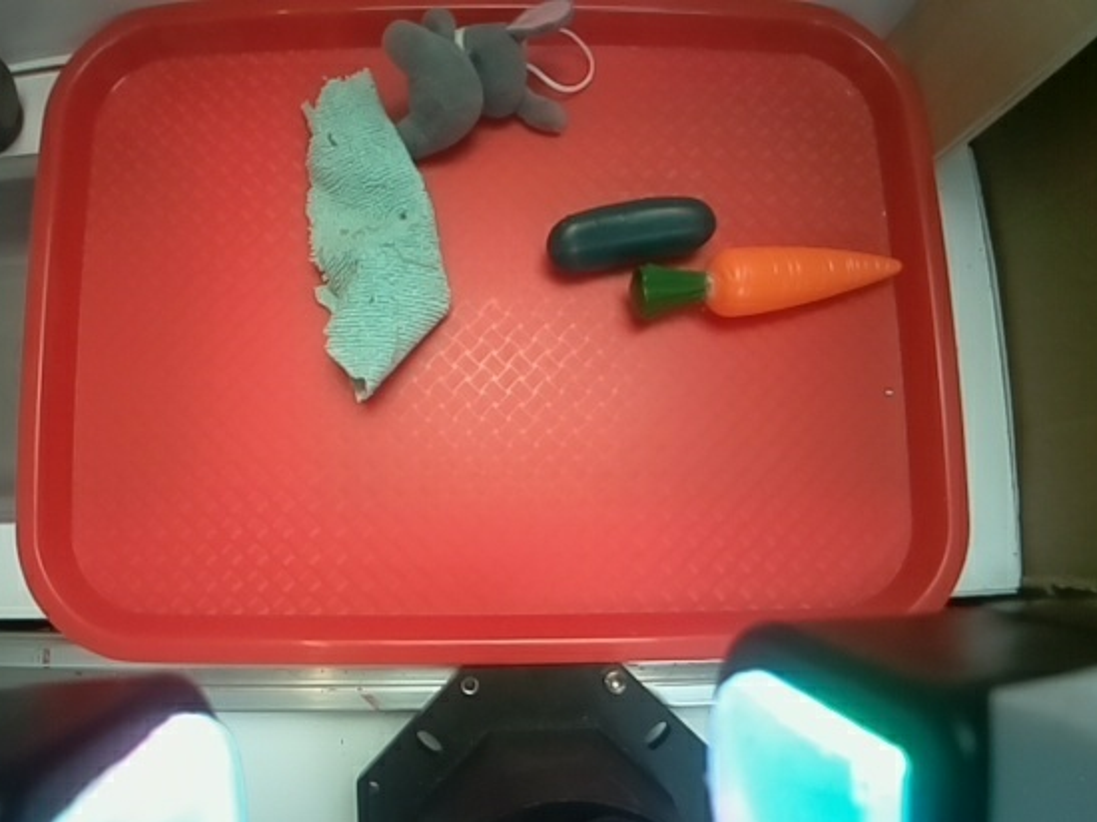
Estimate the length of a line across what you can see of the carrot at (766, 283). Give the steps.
Physical size ≈ 2.7 cm
Edges: (766, 248), (766, 312)
Size in pixels = 312 − 248 = 64 px
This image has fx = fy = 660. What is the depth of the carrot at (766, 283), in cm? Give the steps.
Distance = focal length × physical size / size in pixels = 660 × 2.7 / 64 = 27.8 cm
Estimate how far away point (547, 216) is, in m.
0.302
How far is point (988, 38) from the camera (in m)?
0.248
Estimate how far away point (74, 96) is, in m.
0.294
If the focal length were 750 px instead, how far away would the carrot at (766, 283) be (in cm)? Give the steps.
Distance = focal length × physical size / size in pixels = 750 × 2.7 / 64 = 31.6 cm
